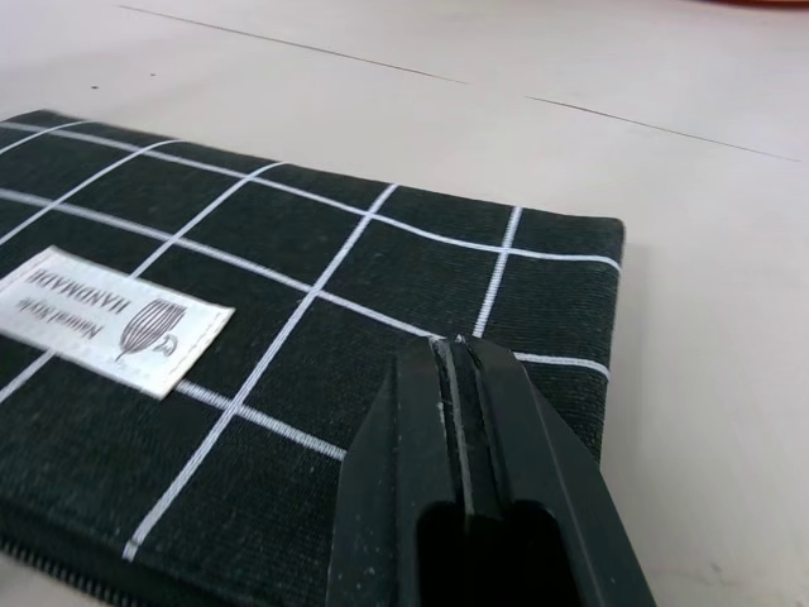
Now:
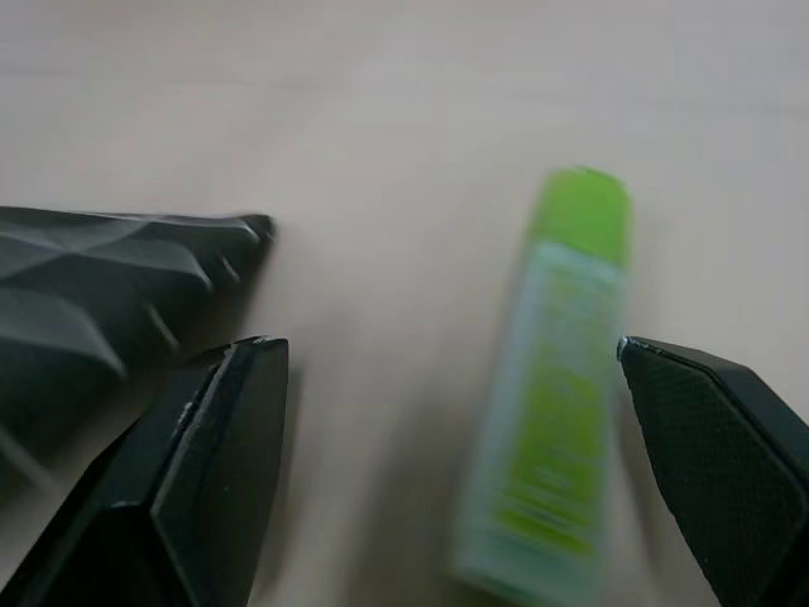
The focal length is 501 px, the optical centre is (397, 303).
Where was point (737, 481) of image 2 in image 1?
on the gripper
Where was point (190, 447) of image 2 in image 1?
on the gripper
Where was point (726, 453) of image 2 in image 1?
on the gripper
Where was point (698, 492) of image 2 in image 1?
on the gripper
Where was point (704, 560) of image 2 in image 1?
on the gripper
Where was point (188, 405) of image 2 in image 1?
on the gripper
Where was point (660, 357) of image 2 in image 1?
on the gripper
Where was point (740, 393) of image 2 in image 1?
on the gripper
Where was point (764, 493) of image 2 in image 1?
on the gripper
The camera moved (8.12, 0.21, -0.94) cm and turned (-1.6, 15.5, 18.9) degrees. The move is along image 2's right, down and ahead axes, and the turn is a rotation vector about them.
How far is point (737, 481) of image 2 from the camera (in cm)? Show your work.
In image 1: it moves with the camera, so can't triangulate
Depth by eye ≈ 6.5 cm
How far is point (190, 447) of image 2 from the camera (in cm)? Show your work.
In image 1: it moves with the camera, so can't triangulate
Depth by eye ≈ 5.9 cm
